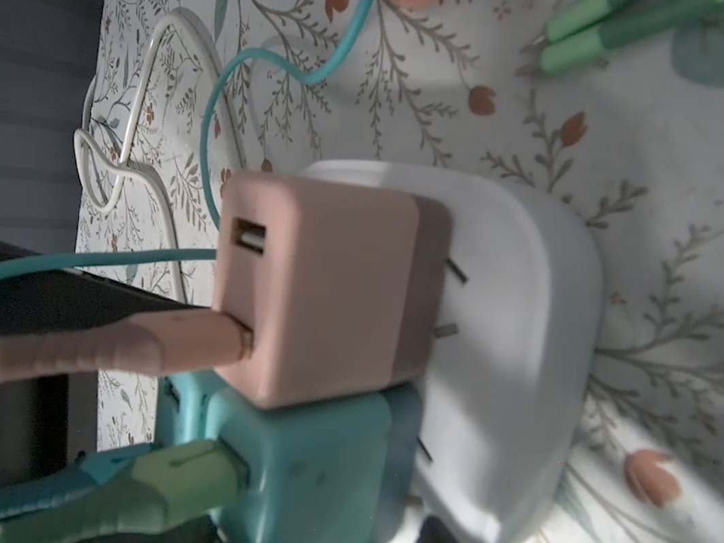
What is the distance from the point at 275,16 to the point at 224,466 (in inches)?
7.45

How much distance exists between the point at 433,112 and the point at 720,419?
0.102 m

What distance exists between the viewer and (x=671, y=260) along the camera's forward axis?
0.106m

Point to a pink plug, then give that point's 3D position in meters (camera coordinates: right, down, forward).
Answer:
[322, 290], at (-0.008, 0.003, 0.085)

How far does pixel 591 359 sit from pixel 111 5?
1.463ft

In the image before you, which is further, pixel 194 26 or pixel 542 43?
pixel 194 26

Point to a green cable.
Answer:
(164, 489)

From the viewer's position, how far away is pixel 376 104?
16.5cm

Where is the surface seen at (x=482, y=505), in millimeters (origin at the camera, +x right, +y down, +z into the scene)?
(25, 48, 102)

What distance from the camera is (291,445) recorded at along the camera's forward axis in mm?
85

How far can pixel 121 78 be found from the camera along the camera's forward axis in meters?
0.365

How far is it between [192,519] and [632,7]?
0.449 ft

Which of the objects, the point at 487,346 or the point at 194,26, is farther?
the point at 194,26

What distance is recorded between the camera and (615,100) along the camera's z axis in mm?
113

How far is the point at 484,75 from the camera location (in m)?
0.135

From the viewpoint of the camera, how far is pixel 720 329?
10.0 centimetres

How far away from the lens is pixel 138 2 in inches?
13.07

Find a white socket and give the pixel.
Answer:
(518, 305)

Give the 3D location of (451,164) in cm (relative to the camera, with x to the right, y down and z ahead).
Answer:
(2.6, -3.0, 14.3)

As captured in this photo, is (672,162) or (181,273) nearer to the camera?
(672,162)
